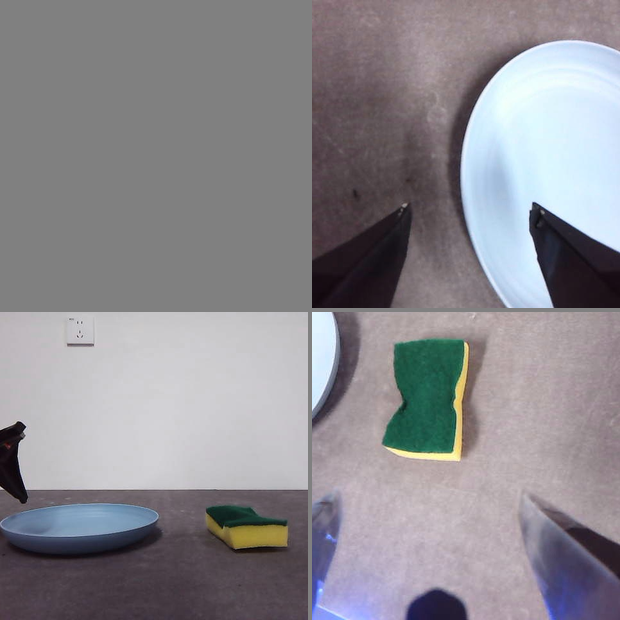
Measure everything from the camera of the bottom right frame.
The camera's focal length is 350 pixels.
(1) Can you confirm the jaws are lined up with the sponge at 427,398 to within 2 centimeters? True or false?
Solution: true
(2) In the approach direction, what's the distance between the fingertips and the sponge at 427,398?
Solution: Still 17.3 centimeters.
